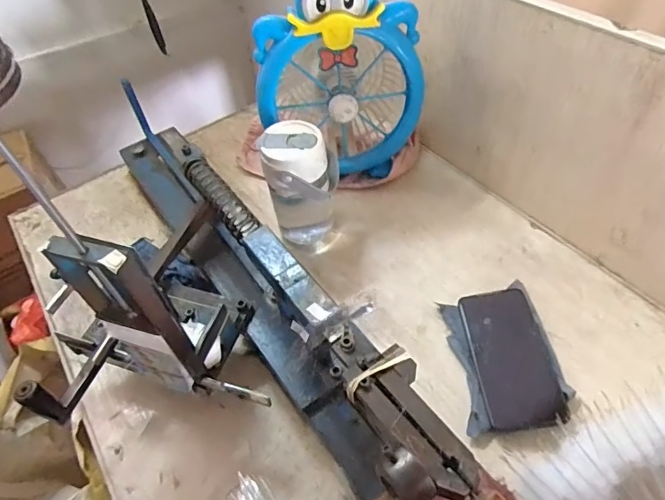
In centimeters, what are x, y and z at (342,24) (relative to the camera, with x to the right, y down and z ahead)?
(1.2, -27.1, 56.6)

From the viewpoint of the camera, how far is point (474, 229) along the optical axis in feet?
2.197

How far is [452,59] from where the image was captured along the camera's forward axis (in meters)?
0.645

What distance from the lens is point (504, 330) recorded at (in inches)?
21.04

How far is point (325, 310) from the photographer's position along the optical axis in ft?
1.332

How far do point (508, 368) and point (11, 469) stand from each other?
2.053 feet

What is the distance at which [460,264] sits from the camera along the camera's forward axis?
0.628 m

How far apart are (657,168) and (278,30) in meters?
0.458

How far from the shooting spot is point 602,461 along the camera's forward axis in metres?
0.416

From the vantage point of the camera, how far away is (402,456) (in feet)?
1.045

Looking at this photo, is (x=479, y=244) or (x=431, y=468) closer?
(x=431, y=468)

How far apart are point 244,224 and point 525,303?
1.102ft

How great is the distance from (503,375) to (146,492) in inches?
15.37

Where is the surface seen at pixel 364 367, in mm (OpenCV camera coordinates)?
(25, 92, 368)

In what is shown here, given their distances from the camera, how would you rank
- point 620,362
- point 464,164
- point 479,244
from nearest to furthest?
1. point 620,362
2. point 479,244
3. point 464,164

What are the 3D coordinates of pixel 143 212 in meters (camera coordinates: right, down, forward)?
(-0.298, -0.059, 0.740)

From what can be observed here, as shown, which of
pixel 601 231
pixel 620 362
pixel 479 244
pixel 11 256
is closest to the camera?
pixel 620 362

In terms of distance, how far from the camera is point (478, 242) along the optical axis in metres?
0.650

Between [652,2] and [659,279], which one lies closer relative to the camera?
[659,279]

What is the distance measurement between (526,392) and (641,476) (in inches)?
4.53

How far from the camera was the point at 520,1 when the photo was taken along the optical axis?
52.8 cm

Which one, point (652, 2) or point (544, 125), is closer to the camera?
point (544, 125)

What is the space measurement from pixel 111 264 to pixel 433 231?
0.466 metres
